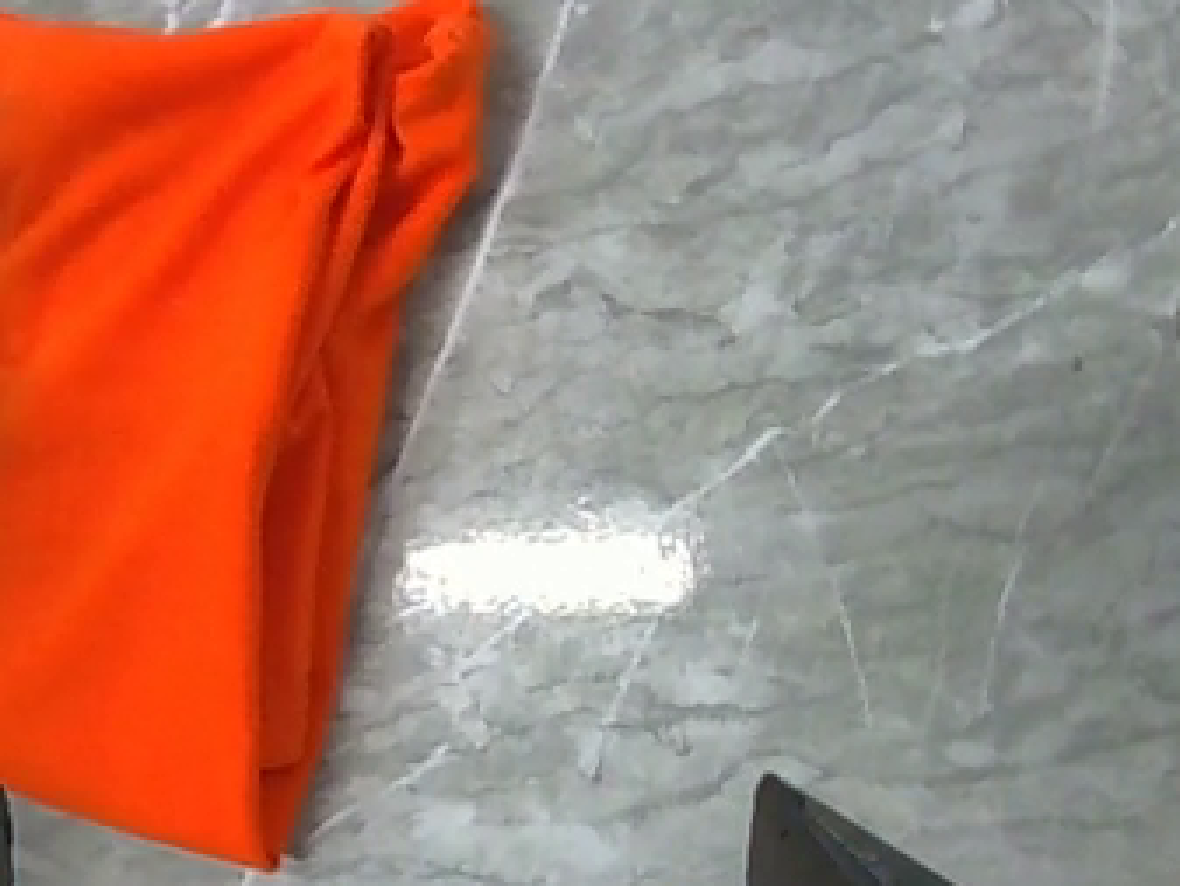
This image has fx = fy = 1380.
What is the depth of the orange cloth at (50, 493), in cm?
34.7
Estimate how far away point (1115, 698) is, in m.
0.28
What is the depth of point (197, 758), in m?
0.33
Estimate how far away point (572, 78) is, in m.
0.33
